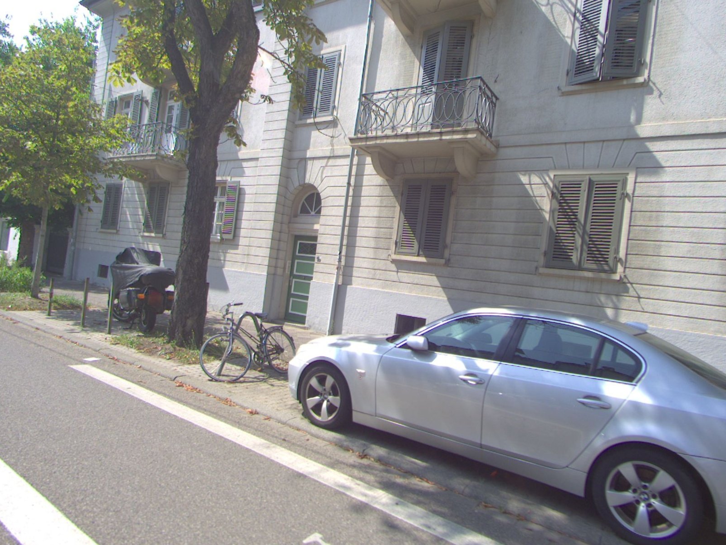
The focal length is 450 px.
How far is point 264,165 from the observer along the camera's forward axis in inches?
501

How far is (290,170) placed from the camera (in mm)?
12515

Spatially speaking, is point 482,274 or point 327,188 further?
point 327,188

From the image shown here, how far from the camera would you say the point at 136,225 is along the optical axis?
53.5ft

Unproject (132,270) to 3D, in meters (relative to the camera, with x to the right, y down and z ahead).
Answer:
(-4.31, -0.03, 8.54)

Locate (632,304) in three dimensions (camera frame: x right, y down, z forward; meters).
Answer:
(4.61, 0.52, 7.48)

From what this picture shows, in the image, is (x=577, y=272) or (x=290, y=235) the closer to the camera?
(x=577, y=272)

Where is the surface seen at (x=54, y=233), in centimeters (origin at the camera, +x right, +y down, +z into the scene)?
(-1529, -186, 2286)

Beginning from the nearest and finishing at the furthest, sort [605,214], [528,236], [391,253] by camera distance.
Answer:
[605,214]
[528,236]
[391,253]

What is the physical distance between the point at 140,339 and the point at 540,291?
7.27 meters

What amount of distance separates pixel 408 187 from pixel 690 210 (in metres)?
5.37

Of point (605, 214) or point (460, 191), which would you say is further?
point (460, 191)

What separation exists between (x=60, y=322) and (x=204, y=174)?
4654 millimetres

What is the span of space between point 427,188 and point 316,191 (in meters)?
3.71

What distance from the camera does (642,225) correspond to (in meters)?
7.51

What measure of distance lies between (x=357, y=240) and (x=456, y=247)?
2616 millimetres

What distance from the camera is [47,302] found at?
10832 mm

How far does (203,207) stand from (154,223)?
9.61 metres

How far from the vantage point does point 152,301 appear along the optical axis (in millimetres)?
8327

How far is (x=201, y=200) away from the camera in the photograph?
7.15 metres

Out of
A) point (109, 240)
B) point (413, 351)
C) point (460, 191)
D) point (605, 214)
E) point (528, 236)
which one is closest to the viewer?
point (413, 351)

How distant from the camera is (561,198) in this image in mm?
8320

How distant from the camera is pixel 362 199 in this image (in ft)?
36.0
